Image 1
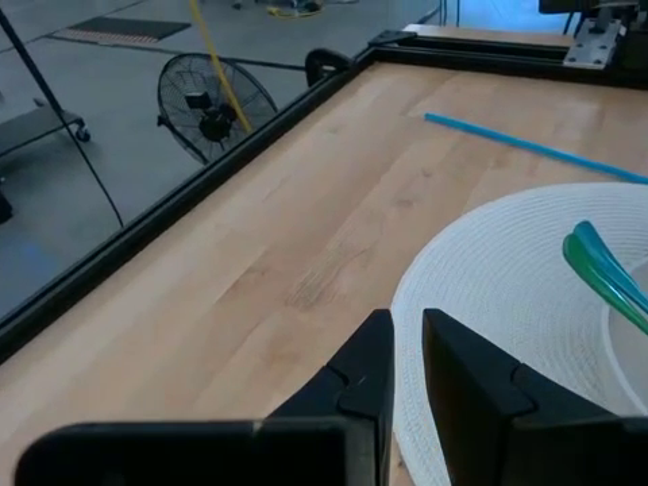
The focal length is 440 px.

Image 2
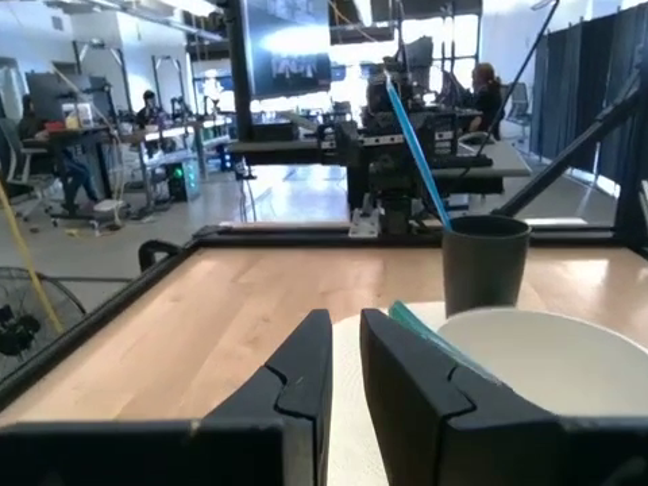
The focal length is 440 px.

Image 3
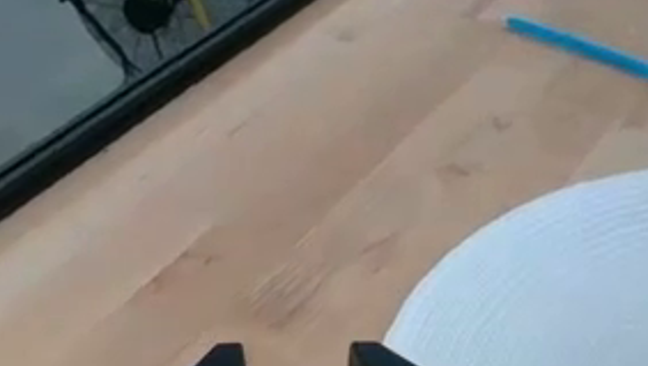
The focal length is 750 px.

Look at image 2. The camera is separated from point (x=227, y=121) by 513 centimetres.
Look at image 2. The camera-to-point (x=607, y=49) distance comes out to 330 centimetres.
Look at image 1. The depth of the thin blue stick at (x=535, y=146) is 45 centimetres.
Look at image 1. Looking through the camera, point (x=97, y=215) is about 205 centimetres away.
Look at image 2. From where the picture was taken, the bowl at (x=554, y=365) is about 35 centimetres away.
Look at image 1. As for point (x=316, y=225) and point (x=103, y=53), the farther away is point (x=103, y=53).
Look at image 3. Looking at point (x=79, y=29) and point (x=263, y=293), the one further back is point (x=79, y=29).
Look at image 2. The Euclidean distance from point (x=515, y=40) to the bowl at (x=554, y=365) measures 431 centimetres.
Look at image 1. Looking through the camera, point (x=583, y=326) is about 28 centimetres away.
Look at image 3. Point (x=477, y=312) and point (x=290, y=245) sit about 10 centimetres from each other.
